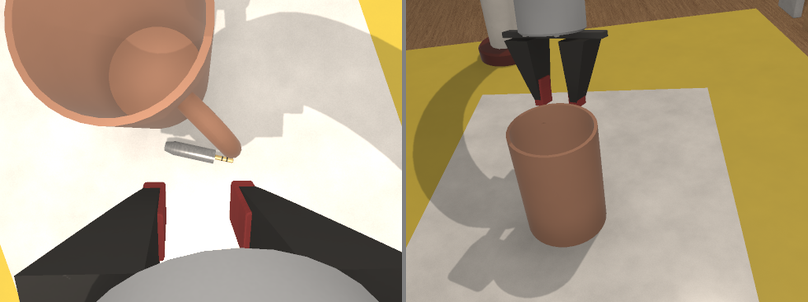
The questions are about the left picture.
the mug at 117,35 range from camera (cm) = 18.6
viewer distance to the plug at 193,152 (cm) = 19.8
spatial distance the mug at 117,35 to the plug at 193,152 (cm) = 9.8
